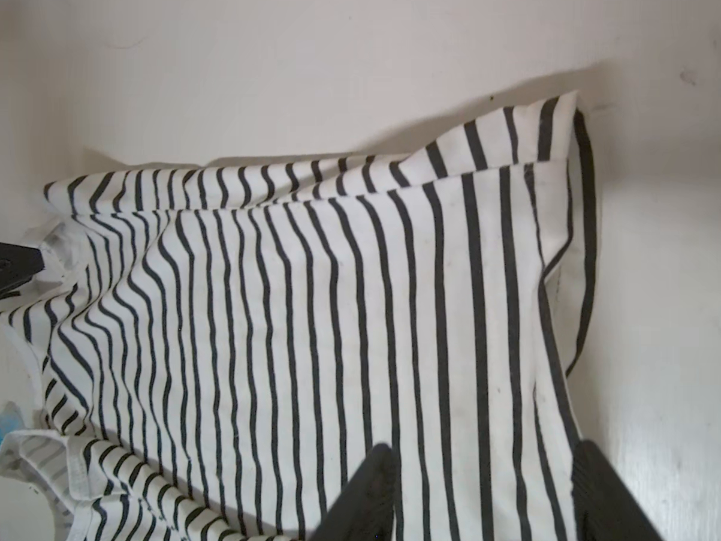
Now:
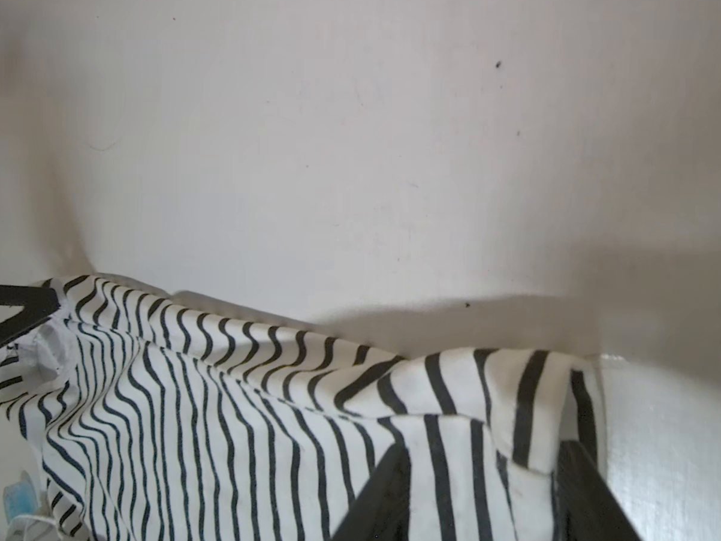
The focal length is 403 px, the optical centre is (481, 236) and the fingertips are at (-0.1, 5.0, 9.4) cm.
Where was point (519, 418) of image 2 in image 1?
[542, 131]
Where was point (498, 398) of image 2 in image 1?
[525, 123]
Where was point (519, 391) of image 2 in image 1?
[542, 111]
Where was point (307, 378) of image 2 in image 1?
[359, 168]
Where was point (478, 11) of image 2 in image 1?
out of view
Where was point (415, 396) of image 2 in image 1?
[454, 157]
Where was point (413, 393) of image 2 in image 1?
[454, 154]
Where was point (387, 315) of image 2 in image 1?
[421, 125]
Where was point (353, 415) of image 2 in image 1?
[402, 185]
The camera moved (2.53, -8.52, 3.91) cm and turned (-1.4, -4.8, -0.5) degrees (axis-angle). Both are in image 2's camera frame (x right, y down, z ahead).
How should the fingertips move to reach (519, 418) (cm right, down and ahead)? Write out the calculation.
In image 1: (542, 131)
Lens distortion: small
With the camera's turn undone = (542, 131) rotated by (1.4, 4.8, 0.5) degrees = (579, 119)
Parallax in y = 119 - 418 = -299 px
Pixels from centre = 119 - 236 = -117 px
Depth = (focal length * move down - pixels from centre * move ahead) / parallax = (403 * (-8.52) - (-117) * 3.91) / (-299) = (-3433.56 - (-457.47)) / (-299) = -2976.09 / (-299) = 10.0 cm
Right of the camera ~ 1.0 cm
Down from the camera ~ 4.2 cm
Offset = (right, down, depth) - fingertips = (1.0, 4.2, 10.0) - (-0.1, 5.0, 9.4) = (1.1, -0.8, 0.6) cm
Between the fingers? maybe
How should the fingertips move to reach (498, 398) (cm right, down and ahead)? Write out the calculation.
In image 1: (525, 123)
Lens distortion: small
With the camera's turn undone = (525, 123) rotated by (1.4, 4.8, 0.5) degrees = (561, 111)
Parallax in y = 111 - 398 = -287 px
Pixels from centre = 111 - 236 = -125 px
Depth = (focal length * move down - pixels from centre * move ahead) / parallax = (403 * (-8.52) - (-125) * 3.91) / (-287) = (-3433.56 - (-488.75)) / (-287) = -2944.81 / (-287) = 10.3 cm
Right of the camera ~ 0.4 cm
Down from the camera ~ 3.9 cm
Offset = (right, down, depth) - fingertips = (0.4, 3.9, 10.3) - (-0.1, 5.0, 9.4) = (0.5, -1.1, 0.9) cm
Between the fingers? maybe
